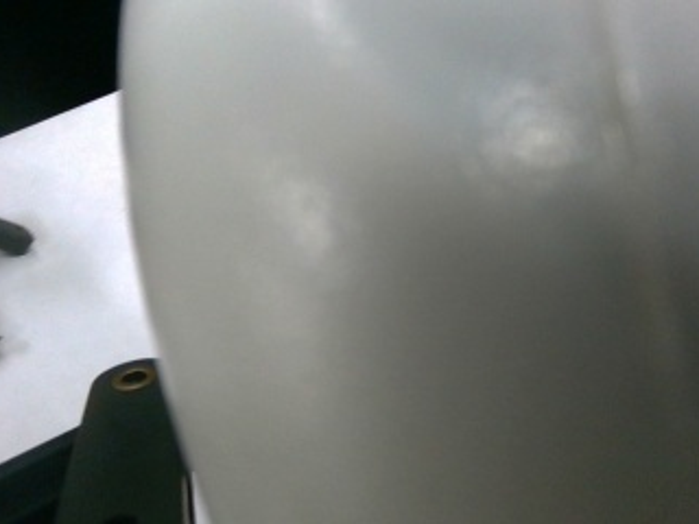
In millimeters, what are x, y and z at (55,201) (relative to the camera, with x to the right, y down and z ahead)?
(-238, -49, 380)

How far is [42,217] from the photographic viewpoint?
14.57 inches

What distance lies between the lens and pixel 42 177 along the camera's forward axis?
1.298 ft

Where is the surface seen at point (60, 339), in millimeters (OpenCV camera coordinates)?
(-190, 51, 308)

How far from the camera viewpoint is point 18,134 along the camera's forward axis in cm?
42.7

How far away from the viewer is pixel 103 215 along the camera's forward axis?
373 millimetres

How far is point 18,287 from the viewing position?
1.088 feet

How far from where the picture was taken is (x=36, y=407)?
0.281 metres

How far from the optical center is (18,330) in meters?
0.311

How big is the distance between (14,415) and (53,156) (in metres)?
0.236

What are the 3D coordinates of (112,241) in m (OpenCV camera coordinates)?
(-0.180, -0.016, 0.358)

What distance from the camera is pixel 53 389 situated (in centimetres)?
28.8

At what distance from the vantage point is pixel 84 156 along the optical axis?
1.354 ft
